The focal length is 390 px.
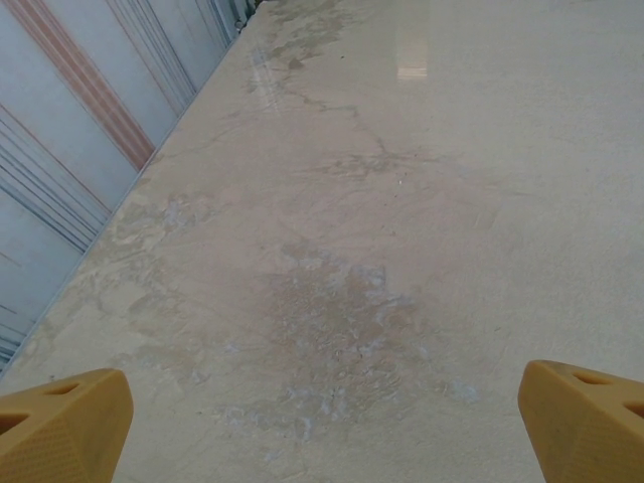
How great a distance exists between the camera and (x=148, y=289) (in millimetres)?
268

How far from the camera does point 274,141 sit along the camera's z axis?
327 millimetres

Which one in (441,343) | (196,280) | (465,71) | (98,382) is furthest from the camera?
(465,71)

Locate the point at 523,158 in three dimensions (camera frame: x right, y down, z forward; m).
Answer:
(0.140, -0.055, 0.264)

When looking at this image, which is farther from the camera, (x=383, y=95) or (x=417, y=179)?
(x=383, y=95)

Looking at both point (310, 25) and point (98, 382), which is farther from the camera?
point (310, 25)

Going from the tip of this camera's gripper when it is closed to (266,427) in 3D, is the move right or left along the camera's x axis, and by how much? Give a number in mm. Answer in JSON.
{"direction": "left", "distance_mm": 28}

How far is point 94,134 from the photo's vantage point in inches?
14.19

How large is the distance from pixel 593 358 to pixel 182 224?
0.879 ft

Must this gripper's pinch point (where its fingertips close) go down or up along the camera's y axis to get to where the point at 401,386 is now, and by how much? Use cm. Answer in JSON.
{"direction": "down", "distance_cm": 4.1}

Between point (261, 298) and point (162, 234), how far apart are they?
10.2cm

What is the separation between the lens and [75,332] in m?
0.260

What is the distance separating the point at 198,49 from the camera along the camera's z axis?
475 mm

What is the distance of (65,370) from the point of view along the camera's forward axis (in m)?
0.245

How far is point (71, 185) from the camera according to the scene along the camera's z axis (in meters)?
0.346

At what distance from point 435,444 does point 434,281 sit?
8.6 centimetres

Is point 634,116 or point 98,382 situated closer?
point 98,382

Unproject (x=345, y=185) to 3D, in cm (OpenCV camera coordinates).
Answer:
(2.0, -3.8, 28.4)

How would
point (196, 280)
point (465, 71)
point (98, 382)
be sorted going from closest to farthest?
point (98, 382) < point (196, 280) < point (465, 71)

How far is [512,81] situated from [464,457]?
276 mm

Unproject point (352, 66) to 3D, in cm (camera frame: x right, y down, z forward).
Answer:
(3.2, -16.0, 36.4)

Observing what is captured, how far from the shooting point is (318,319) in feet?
0.753

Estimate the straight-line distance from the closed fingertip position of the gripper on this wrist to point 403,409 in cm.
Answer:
11.9

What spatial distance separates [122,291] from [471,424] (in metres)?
0.232

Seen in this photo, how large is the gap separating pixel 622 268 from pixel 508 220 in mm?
62

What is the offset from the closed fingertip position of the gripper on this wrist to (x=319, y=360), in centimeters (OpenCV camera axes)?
(0.0, 3.3, 12.2)

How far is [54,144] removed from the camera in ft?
1.074
